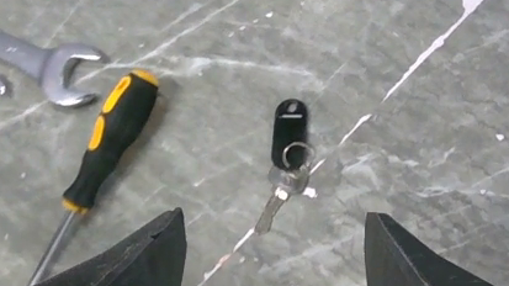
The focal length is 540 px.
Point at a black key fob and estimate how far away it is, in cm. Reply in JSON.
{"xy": [291, 112], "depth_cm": 35.2}
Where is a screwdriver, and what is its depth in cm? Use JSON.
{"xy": [127, 106], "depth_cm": 34.7}
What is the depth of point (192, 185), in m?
0.36
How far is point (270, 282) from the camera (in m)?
0.33
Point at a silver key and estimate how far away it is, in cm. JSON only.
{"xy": [287, 180], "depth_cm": 34.5}
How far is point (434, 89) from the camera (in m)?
0.34
